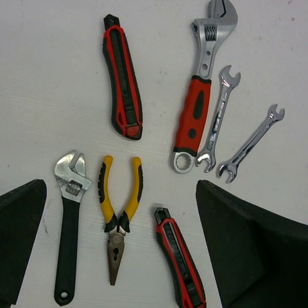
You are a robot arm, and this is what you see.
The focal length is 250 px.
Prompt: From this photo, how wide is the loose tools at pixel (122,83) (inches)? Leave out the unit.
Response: 1.2

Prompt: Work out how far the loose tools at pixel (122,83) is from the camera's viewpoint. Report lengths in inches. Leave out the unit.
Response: 12.3

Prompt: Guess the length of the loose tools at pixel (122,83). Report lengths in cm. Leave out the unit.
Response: 15.5

